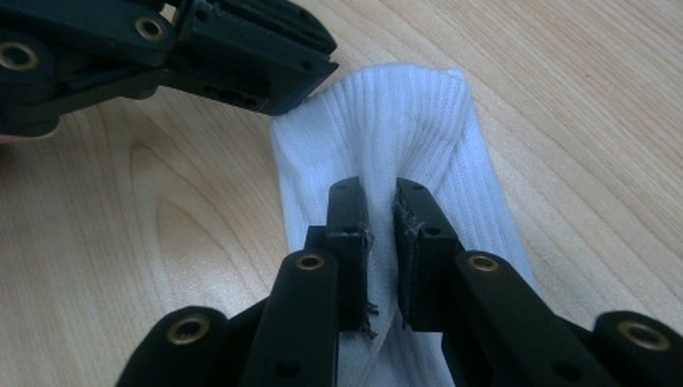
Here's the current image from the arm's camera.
1. Locate a white sock and estimate the distance from the camera (centimeters).
(387,121), 9 centimeters
2. Tell me the distance from the viewpoint to point (627,252). [centimeters]
11
